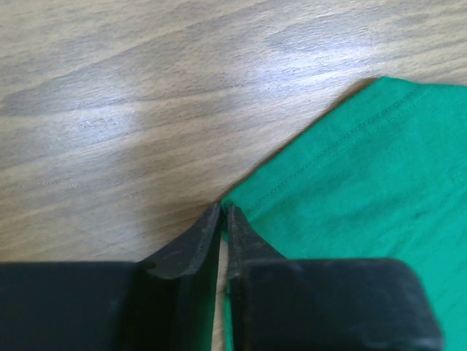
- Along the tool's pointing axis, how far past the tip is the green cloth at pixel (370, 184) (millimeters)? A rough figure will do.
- approx. 14 millimetres
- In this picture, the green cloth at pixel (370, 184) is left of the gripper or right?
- right
